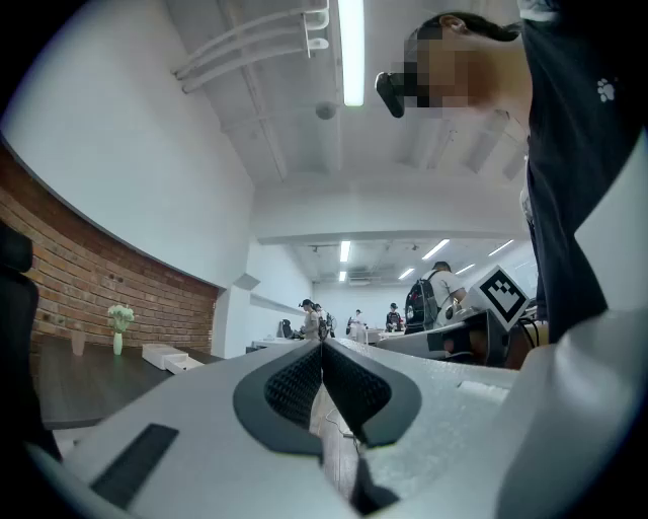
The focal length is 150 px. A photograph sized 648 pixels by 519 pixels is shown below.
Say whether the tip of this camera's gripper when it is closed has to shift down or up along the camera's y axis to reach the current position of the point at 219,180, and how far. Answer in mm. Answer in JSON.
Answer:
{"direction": "up", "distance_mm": 976}

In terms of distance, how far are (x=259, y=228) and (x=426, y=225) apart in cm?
230.7

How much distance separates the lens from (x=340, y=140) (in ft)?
6.11

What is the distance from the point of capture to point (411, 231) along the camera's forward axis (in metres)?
1.82

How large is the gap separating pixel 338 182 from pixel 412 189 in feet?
3.82

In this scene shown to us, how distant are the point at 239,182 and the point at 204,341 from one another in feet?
6.71

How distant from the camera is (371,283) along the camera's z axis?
5.70 meters

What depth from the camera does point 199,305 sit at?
1324mm

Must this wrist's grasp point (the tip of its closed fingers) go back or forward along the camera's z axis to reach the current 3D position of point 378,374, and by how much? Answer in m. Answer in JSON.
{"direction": "back", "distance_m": 0.051}

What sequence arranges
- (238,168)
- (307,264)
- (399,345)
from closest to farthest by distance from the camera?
1. (399,345)
2. (238,168)
3. (307,264)

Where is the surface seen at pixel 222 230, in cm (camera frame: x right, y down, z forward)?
(-116.4, -34.4, 157.6)

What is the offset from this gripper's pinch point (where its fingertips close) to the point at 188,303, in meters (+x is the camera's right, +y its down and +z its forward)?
(-1.311, 0.370, 1.073)

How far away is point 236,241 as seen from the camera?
185.7cm

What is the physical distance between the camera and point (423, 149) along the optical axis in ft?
6.00

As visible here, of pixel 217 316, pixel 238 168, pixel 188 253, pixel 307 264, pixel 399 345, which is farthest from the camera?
pixel 307 264

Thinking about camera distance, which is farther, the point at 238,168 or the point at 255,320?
the point at 255,320

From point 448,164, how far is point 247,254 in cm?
359.8

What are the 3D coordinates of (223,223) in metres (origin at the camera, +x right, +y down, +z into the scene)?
(-1.165, -0.431, 1.589)

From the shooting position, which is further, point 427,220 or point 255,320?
point 255,320

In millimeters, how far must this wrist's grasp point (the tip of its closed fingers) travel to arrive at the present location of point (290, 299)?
4003

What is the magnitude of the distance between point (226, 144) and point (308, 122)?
1099 mm

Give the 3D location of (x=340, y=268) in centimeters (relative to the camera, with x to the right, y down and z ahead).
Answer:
(66.6, 29.4, 560.6)

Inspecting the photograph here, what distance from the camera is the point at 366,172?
225.7cm

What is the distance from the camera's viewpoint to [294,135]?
1773 millimetres

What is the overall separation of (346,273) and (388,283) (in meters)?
1.70

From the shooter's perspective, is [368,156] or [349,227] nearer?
[349,227]

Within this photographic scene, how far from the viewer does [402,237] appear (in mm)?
1947
